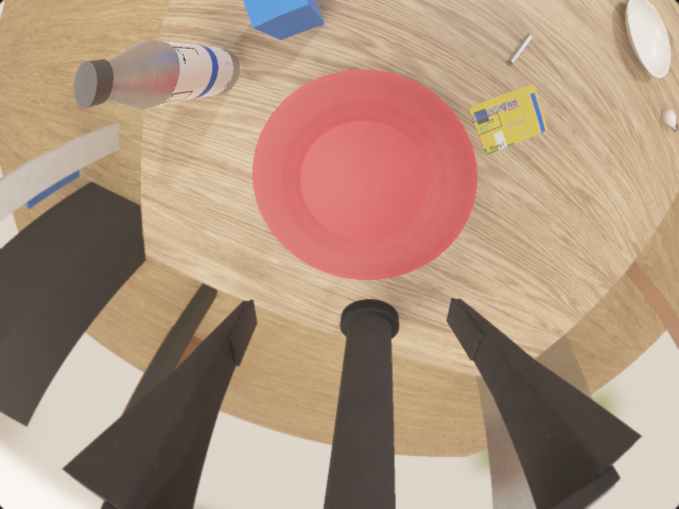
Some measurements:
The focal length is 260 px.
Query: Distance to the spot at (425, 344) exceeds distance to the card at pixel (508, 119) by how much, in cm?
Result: Looks like 21.3 centimetres.
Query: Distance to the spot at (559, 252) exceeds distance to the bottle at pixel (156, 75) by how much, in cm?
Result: Looks like 16.8 centimetres.
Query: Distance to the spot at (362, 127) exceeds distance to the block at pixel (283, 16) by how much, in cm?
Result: Looks like 10.0 centimetres.
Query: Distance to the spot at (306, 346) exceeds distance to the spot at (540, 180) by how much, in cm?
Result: Looks like 154.2 centimetres.
